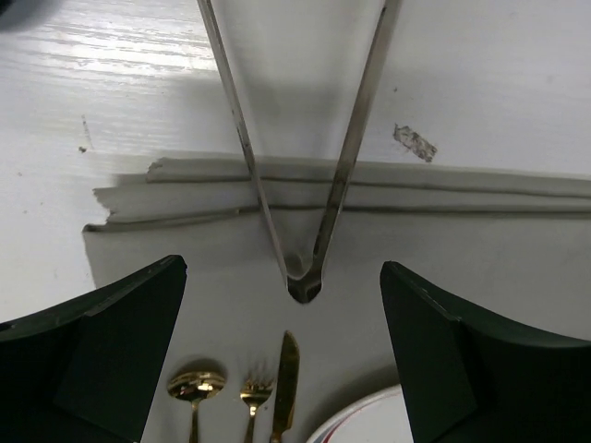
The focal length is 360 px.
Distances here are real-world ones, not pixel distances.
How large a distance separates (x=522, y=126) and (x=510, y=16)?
0.197ft

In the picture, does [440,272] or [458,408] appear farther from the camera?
[440,272]

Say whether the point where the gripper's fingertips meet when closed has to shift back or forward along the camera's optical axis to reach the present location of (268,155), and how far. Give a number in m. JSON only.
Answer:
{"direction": "forward", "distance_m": 0.048}

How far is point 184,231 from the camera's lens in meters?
0.196

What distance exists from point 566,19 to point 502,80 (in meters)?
0.038

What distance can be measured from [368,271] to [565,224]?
0.122 m

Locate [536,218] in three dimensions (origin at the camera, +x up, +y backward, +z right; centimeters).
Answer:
(0.4, -21.4, 14.3)

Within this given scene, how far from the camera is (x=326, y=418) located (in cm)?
29.3

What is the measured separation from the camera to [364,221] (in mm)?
212

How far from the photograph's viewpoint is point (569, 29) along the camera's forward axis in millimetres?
185

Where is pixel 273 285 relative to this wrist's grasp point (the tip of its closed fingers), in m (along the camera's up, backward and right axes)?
(-0.022, -0.080, -0.008)

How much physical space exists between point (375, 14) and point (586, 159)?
16.1cm

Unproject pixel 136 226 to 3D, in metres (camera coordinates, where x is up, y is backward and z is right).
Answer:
(-0.001, -0.189, -0.083)

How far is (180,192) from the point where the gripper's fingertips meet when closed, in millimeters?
74

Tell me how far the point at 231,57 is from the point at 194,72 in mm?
19

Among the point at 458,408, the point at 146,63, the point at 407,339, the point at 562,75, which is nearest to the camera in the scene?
the point at 458,408

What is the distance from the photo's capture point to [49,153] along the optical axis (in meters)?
0.184

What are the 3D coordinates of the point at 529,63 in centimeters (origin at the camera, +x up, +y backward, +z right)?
(8.6, -19.0, 12.4)

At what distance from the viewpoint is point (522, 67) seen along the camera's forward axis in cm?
19.1

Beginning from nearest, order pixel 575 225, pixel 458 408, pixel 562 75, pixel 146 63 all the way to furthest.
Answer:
pixel 458 408 < pixel 146 63 < pixel 562 75 < pixel 575 225

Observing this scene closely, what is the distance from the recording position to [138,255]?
7.69 inches

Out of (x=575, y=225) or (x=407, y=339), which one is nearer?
(x=407, y=339)

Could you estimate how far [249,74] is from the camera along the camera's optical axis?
0.178 m

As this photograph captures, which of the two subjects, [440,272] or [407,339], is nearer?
[407,339]

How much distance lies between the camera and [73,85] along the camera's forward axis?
0.171m

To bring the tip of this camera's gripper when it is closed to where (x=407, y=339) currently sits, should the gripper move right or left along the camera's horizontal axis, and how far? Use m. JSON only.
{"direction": "right", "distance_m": 0.041}

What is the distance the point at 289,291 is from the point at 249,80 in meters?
0.124
